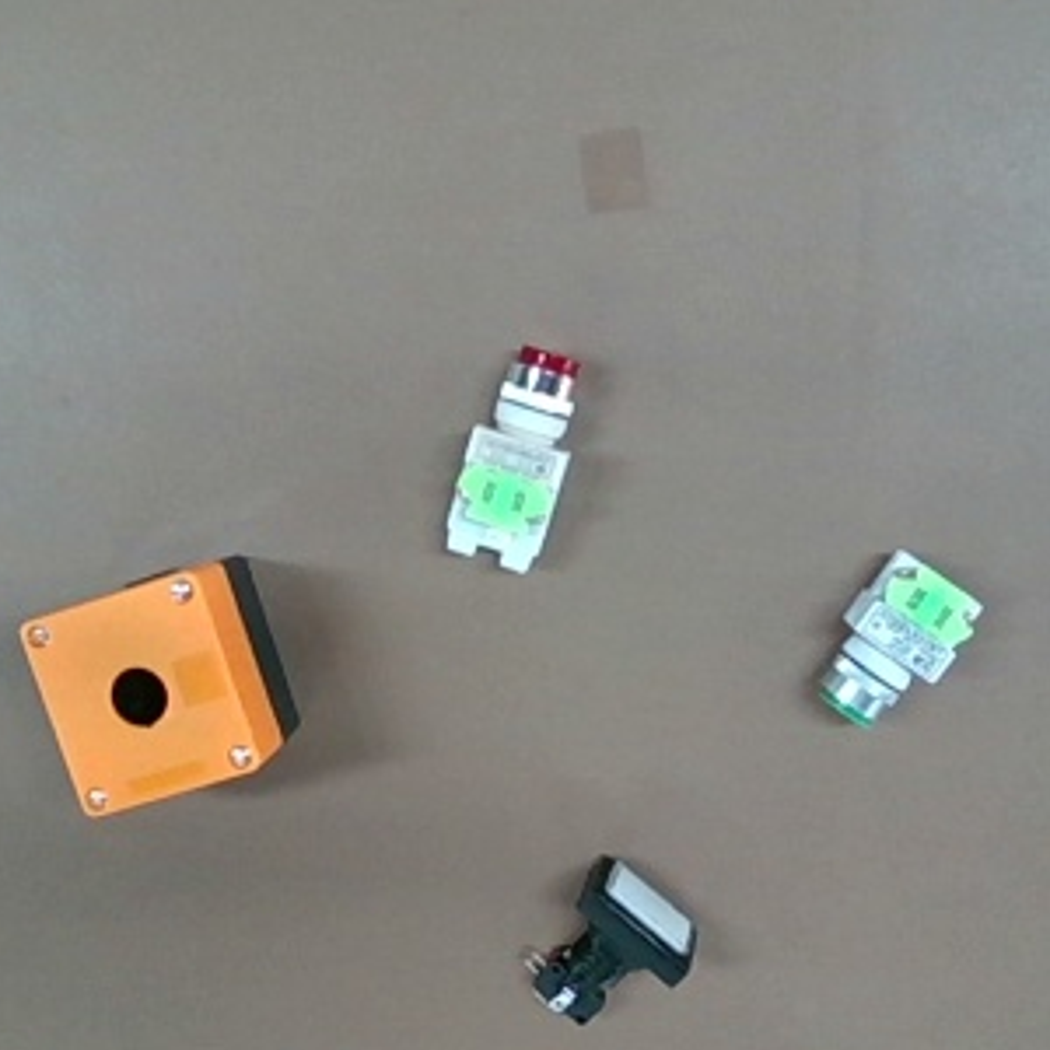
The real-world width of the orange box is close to 8.7 centimeters.
